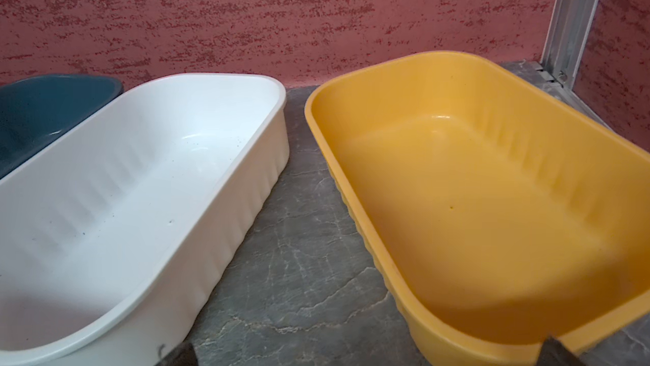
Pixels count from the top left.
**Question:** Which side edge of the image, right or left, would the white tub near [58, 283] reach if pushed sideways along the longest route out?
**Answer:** right

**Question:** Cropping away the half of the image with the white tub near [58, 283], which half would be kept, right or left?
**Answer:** right

